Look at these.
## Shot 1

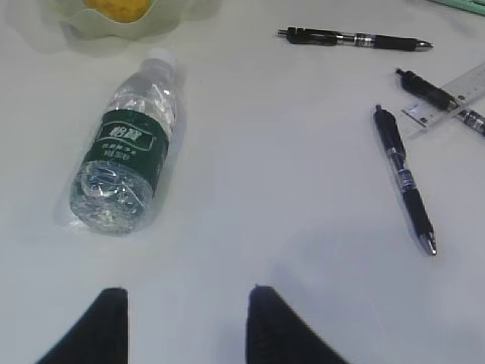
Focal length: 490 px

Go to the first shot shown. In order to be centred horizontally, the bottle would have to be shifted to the right.
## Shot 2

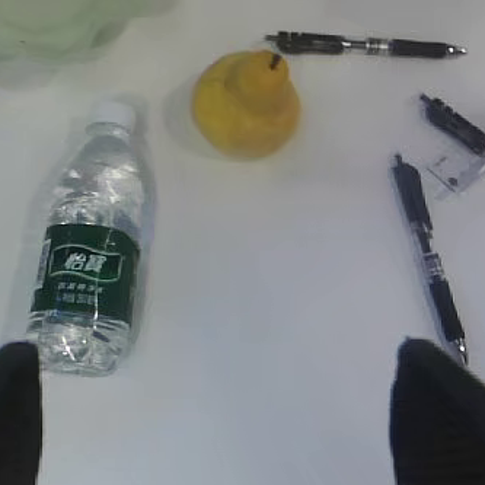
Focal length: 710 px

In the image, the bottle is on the left.
